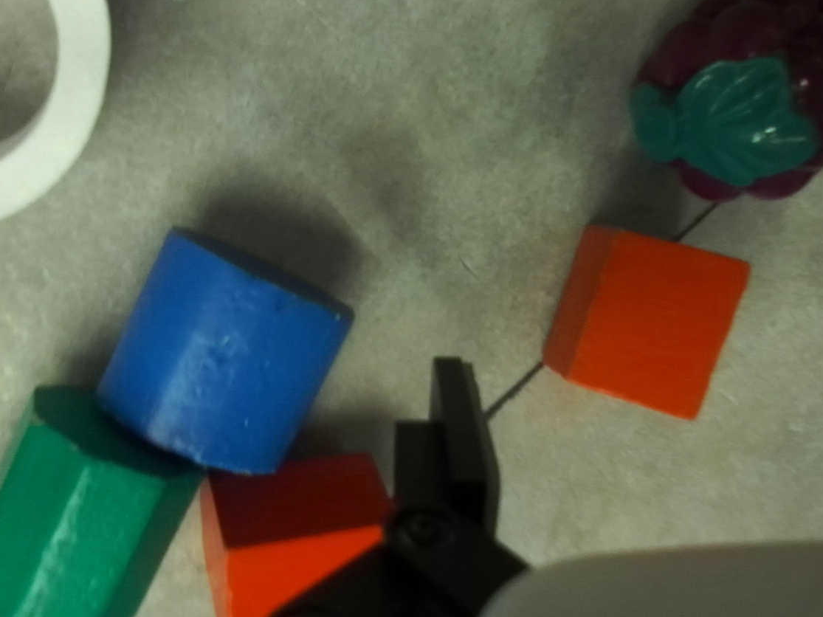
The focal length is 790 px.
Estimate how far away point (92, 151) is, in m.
0.165
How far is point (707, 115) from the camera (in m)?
0.172
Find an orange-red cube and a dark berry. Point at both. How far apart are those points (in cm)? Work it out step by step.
Orange-red cube: at (650, 323), depth ≈ 18.7 cm
Dark berry: at (767, 86), depth ≈ 16.3 cm
Difference in the image plane ≈ 5.0 cm
Depth difference = 18.7 - 16.3 = 2.4 cm
Total distance = √(difference in the image plane² + depth difference²) = √(5.0² + 2.4²) = 5.5 cm
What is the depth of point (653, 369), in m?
0.190
